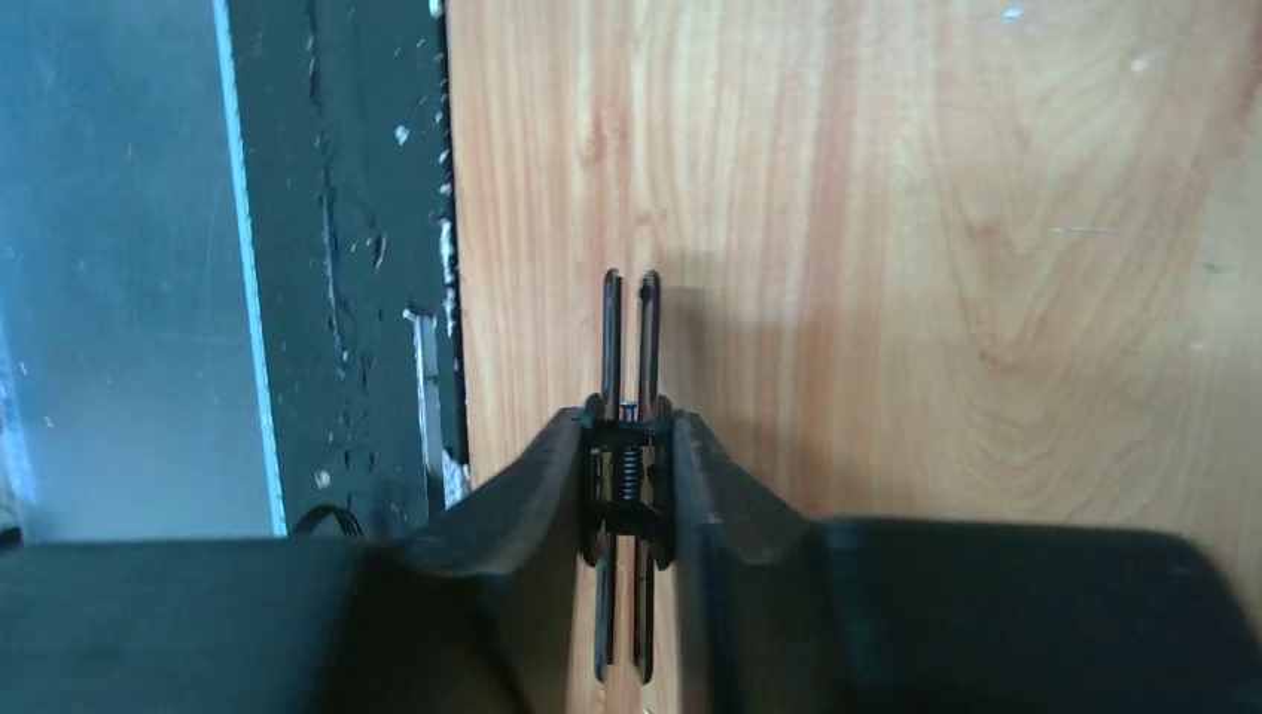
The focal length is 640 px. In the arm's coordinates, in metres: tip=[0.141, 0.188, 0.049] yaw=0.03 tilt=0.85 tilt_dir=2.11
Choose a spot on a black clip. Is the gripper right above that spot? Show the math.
Black clip: pixel (628, 427)
Spot straight below the gripper: (676, 395)
Error right in the image ≈ 0.012 m, after correcting for the viewing angle (in raw pixels, the point is left of the landing spot)
Error up in the image ≈ 0.004 m
Image right, in the arm's axes = (cos(yaw), sin(yaw)) = (cos(0.03), sin(0.03)) = (1.000, 0.030)
Image up, in the arm's axes = (-sin(yaw), cos(yaw)) = (-0.030, 1.000)
Move = error right × image right + error up × image up = 0.012 × (1.000, 0.030) + 0.004 × (-0.030, 1.000) = (0.012, 0.004) m
Goal = tip + move = (0.141, 0.188) + (0.012, 0.004) = (0.153, 0.192) m
Distance to move = √(0.012² + 0.004²) = 0.013 m
Lined up (within 0.02 m)? 0.013 < 0.02, so yes
